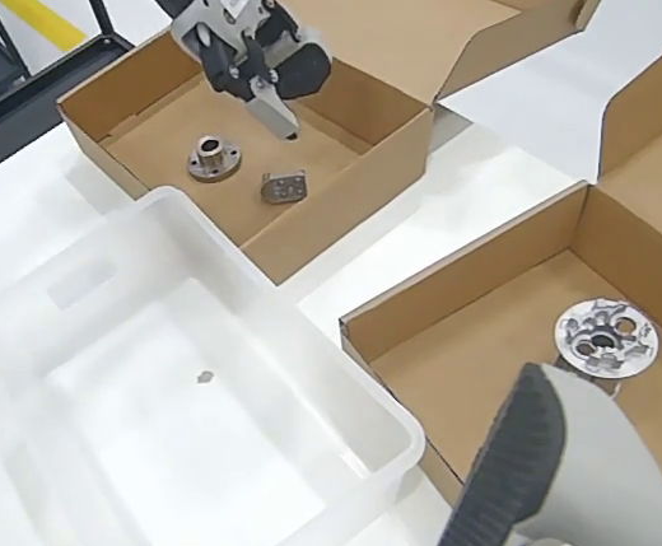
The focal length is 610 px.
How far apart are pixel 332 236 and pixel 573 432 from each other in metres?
0.459

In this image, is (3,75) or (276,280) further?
(3,75)

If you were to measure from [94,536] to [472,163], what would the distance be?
1.460 ft

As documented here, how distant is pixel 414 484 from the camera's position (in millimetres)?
417

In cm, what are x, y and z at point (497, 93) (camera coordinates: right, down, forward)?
(35.9, -38.3, 147.5)

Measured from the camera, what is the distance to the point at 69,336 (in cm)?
50.8

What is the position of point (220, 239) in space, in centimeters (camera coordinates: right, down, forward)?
(-8.3, -1.9, 45.1)

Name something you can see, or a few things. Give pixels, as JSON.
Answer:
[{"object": "clear plastic tub", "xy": [320, 337]}]

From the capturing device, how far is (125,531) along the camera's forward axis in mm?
407

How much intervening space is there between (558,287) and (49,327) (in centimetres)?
41.3

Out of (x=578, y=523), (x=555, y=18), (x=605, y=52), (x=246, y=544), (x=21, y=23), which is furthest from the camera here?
(x=21, y=23)

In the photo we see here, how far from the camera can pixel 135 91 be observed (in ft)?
2.245

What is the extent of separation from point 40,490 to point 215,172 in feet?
1.112

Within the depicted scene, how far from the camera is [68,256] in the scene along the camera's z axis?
0.467 m

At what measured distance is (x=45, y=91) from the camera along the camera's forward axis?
1.059m

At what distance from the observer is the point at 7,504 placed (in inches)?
16.65

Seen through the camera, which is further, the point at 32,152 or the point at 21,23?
the point at 21,23

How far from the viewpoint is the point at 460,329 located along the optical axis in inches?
18.93
